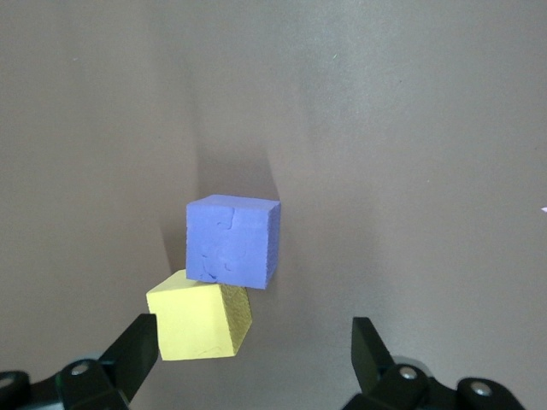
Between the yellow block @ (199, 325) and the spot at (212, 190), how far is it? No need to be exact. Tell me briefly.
approx 12 centimeters

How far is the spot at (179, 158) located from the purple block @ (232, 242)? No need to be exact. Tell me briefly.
Around 11 centimeters.

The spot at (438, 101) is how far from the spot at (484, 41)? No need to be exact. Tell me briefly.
Roughly 5 centimeters in a straight line.

